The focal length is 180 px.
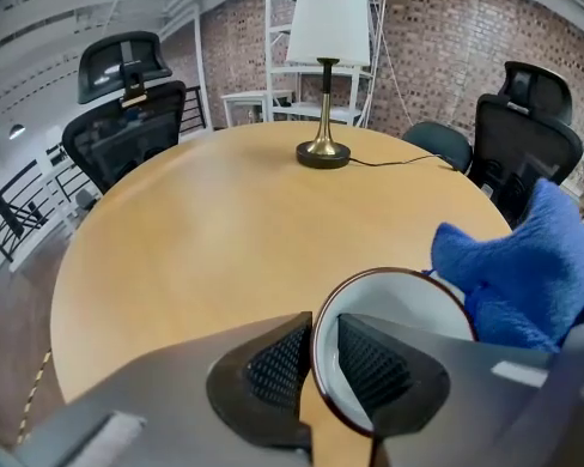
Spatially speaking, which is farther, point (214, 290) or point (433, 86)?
point (433, 86)

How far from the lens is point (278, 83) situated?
2137 mm

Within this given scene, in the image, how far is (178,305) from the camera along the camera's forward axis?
183 millimetres

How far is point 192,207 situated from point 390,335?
33.4 cm

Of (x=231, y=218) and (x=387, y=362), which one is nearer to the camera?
(x=387, y=362)

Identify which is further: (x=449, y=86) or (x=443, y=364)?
(x=449, y=86)

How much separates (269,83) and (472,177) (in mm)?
2065

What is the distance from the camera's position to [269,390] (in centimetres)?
6.9

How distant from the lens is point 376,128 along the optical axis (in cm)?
185.2

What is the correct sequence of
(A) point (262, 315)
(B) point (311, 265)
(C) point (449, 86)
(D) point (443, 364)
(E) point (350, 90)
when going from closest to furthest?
(D) point (443, 364) → (A) point (262, 315) → (B) point (311, 265) → (C) point (449, 86) → (E) point (350, 90)

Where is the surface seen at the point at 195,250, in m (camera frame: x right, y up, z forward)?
(-0.130, -0.023, 0.236)

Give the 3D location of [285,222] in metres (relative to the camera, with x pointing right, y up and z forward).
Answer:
(-0.010, 0.016, 0.263)

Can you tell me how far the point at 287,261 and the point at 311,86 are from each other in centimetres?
262.0

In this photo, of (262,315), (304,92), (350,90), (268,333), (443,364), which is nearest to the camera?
(443,364)

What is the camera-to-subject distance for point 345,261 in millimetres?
206

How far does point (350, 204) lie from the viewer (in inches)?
11.09

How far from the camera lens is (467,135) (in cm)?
123.1

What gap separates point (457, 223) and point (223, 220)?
391 millimetres

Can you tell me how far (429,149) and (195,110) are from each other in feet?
12.78

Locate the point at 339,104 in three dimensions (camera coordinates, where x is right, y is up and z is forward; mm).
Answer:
(540, 1621, 1913)

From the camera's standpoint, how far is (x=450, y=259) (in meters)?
0.08

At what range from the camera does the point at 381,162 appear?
0.40m

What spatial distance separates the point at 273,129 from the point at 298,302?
0.63 metres
